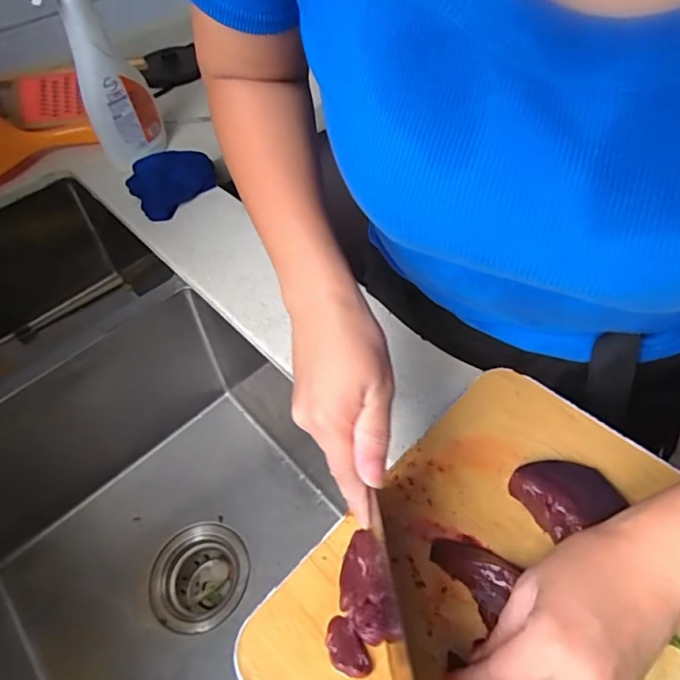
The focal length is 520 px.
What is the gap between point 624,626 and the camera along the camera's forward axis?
0.254m

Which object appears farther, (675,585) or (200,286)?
(200,286)

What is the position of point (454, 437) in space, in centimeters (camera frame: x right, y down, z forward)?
(8.9, 7.5, 40.6)

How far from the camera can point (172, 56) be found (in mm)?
917

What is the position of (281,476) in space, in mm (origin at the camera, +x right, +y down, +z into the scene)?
(-71, 165, 638)

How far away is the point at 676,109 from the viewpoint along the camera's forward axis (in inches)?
6.54

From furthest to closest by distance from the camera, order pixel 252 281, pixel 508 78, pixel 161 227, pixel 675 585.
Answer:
pixel 161 227, pixel 252 281, pixel 675 585, pixel 508 78

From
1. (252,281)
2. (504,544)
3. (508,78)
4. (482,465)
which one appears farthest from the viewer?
(252,281)

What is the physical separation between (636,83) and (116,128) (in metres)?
0.673

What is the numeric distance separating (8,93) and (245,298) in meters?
0.633

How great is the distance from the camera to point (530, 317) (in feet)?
1.190

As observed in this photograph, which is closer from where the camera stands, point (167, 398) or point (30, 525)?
point (30, 525)

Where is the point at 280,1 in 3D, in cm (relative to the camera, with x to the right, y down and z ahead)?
(-3.1, -17.9, 26.5)

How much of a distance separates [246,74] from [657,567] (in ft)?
1.219

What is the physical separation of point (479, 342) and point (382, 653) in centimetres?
22.9

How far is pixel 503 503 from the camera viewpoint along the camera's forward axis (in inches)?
14.66

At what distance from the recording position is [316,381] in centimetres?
30.3

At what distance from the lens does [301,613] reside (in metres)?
0.342

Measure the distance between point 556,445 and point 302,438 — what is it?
13.66 inches

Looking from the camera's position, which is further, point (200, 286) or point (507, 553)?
point (200, 286)

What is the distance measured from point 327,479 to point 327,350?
1.201 ft

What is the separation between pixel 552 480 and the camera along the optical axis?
0.352m

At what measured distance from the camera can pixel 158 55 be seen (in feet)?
2.943
